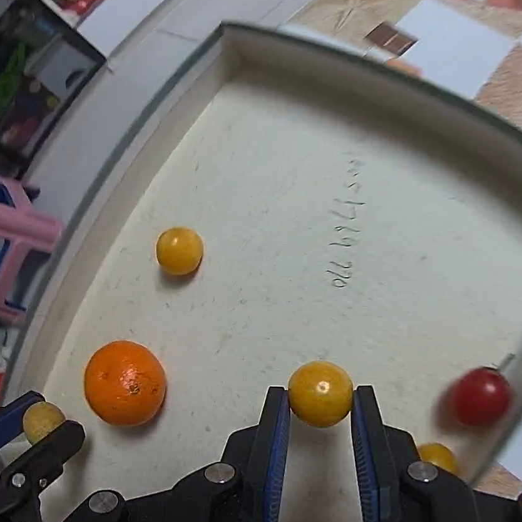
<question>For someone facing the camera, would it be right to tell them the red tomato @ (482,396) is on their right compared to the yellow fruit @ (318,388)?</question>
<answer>No</answer>
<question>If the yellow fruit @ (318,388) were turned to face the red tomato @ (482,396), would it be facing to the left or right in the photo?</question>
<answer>Right</answer>
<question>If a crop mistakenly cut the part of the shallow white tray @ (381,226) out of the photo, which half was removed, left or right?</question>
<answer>Right</answer>
